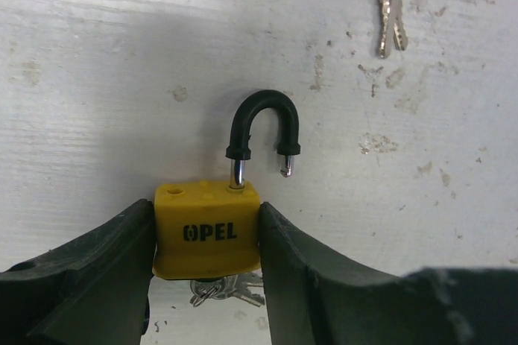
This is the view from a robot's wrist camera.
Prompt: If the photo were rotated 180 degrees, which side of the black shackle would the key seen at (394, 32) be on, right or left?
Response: left

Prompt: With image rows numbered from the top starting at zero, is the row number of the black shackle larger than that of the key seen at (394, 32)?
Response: yes

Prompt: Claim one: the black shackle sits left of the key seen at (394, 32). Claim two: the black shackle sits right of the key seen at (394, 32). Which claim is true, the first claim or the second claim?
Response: the first claim

